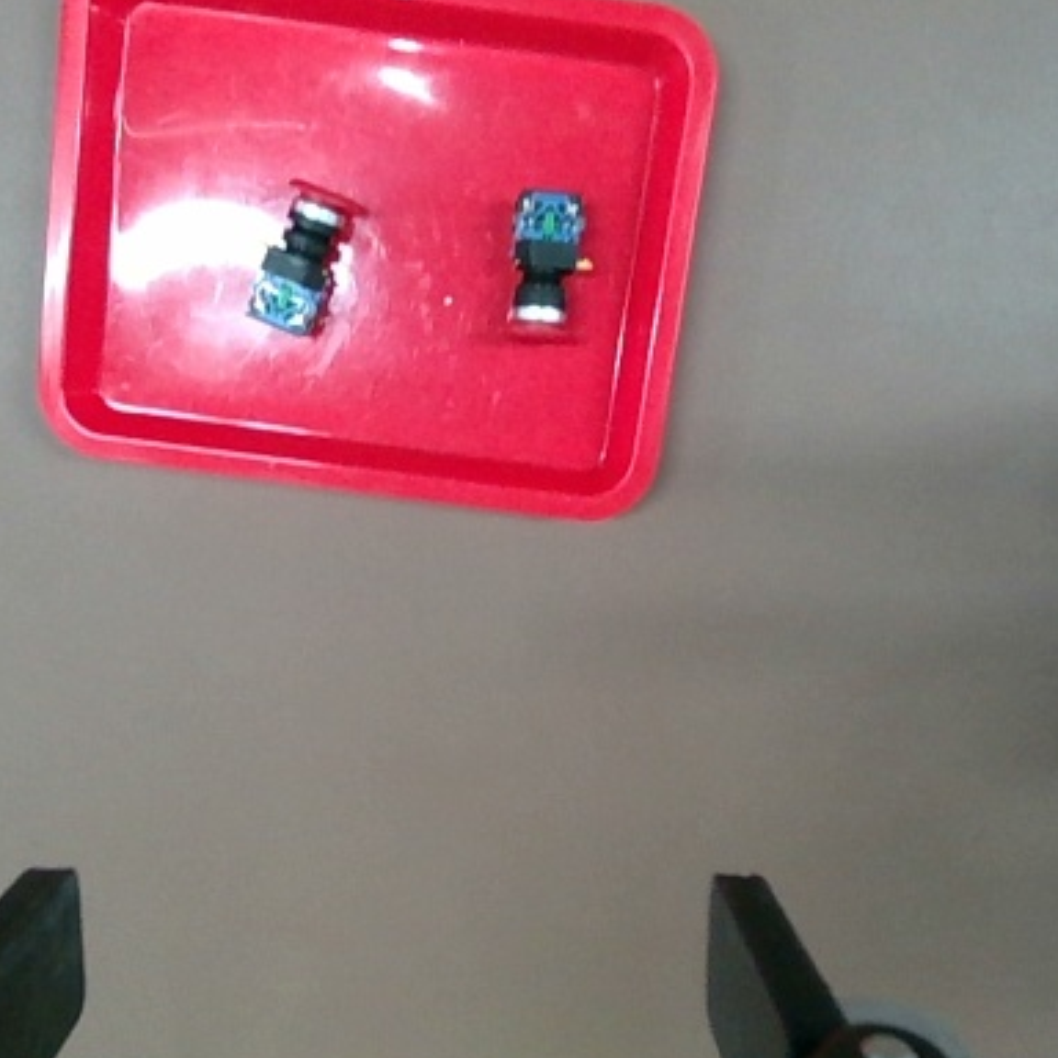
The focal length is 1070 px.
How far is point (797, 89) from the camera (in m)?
0.57
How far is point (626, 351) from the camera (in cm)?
58.4
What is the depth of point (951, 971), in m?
0.66
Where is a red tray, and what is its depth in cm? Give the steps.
Position in the image: (224, 75)
Opposite edges: (53, 187), (687, 270)
Span in the image = sqrt((687 - 53)**2 + (270 - 187)**2) = 639 px
Physical span ~ 33.2 cm
Depth = focal length * physical span / span in the image = 1070 * 33.2 / 639 = 55.6 cm
